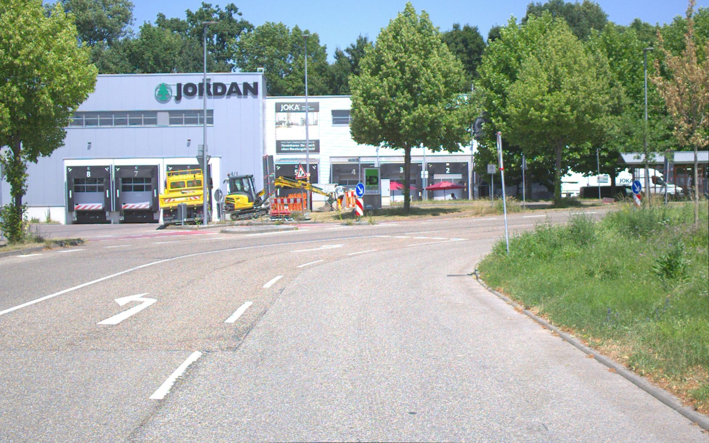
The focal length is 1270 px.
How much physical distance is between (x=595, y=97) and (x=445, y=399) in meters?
54.0

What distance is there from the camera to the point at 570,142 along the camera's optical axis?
2533 inches

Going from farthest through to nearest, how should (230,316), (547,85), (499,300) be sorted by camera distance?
(547,85) > (499,300) > (230,316)

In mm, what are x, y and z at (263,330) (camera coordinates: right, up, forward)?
(-1011, -1285, 14435)

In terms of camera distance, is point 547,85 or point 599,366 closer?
point 599,366

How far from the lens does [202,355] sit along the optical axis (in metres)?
12.1

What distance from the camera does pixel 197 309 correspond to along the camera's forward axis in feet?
56.1

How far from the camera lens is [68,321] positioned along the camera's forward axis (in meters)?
15.1

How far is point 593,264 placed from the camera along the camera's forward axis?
70.7ft

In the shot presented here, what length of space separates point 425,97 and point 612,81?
9218 millimetres

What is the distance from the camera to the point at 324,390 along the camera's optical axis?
1000 cm

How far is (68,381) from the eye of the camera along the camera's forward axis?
407 inches

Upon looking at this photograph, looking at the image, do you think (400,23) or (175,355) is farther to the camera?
(400,23)

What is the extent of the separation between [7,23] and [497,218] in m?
26.9

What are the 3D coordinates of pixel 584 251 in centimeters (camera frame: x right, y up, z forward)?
(415, -61, 2262)

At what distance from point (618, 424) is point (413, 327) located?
6.35 meters

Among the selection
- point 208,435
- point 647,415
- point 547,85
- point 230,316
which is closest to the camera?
point 208,435

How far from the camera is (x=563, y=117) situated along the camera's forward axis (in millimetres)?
61997

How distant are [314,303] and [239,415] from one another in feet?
30.4

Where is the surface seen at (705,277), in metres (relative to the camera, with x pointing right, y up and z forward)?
(4.95, -0.85, 17.69)

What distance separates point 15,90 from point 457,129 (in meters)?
33.3

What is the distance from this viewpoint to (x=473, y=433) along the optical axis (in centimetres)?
816
